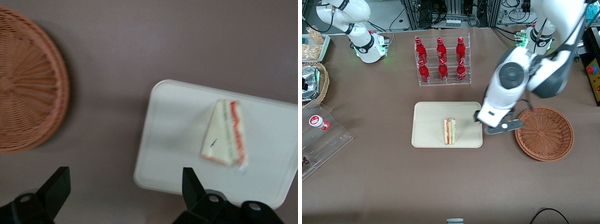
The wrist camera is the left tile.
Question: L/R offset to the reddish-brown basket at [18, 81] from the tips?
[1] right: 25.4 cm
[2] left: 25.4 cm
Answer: [2] left: 25.4 cm

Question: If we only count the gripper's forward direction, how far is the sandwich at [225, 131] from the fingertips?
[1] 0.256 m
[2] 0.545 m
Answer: [1] 0.256 m

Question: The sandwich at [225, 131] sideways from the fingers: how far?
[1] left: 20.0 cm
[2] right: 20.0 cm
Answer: [2] right: 20.0 cm

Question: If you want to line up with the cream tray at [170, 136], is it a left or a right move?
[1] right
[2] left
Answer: [1] right

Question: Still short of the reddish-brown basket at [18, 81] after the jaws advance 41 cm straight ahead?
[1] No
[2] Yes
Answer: [1] No

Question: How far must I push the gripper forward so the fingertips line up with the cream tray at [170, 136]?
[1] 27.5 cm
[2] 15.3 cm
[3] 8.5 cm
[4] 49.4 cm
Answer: [1] 27.5 cm

